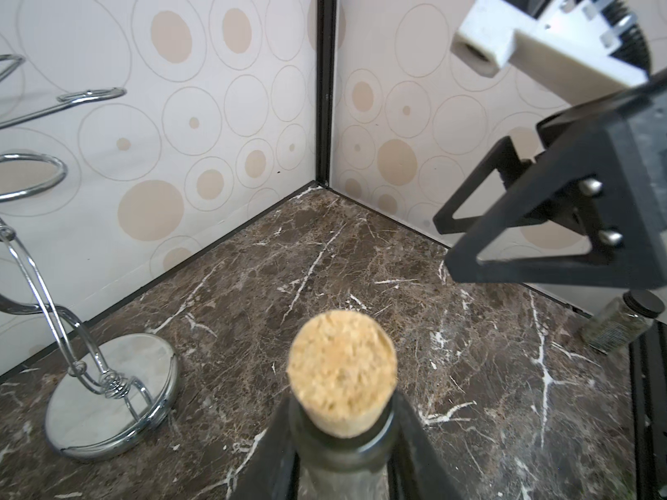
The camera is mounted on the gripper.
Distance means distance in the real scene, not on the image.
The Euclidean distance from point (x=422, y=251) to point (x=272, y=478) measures 22.2 inches.
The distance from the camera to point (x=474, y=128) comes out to 20.5 inches.
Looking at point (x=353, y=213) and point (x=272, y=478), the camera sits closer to point (x=272, y=478).
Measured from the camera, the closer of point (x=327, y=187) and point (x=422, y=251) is point (x=422, y=251).
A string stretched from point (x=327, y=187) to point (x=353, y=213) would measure 5.4 inches.
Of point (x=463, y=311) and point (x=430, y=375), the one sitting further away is point (x=463, y=311).
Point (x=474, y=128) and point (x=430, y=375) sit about 16.6 inches from each other.
